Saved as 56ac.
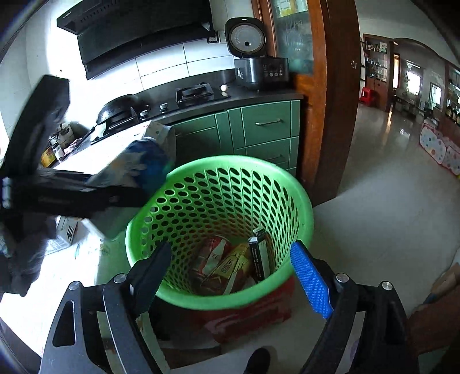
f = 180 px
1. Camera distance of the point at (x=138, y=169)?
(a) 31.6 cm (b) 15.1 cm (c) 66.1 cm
(b)
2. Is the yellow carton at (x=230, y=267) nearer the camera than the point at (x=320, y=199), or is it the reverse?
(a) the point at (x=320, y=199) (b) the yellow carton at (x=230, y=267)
(b)
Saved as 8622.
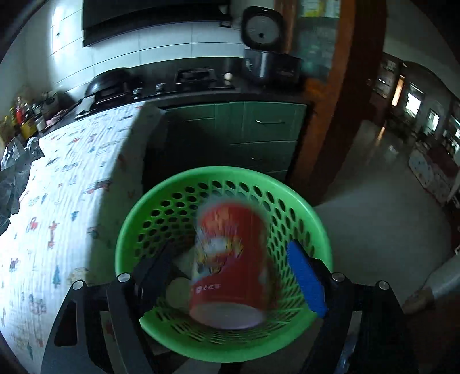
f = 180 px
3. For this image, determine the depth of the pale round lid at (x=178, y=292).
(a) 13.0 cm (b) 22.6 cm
(b)
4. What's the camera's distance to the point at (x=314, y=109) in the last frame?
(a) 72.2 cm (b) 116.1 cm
(a)
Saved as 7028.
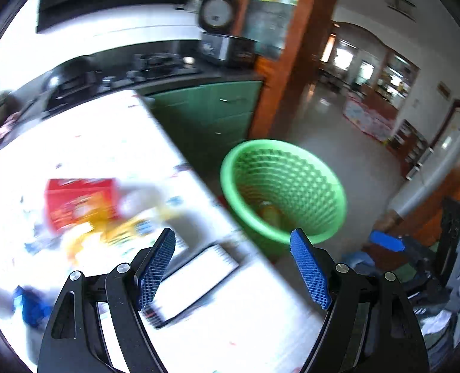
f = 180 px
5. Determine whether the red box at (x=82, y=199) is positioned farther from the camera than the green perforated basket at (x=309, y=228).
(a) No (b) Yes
(a)
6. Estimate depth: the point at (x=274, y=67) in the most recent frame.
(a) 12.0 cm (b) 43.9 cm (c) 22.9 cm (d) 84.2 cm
(d)
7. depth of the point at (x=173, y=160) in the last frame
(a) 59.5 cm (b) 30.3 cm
(b)
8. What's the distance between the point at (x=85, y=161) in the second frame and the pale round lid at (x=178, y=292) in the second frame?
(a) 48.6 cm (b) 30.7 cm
(b)
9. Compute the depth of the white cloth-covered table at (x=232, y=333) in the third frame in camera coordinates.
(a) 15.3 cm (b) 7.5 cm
(a)
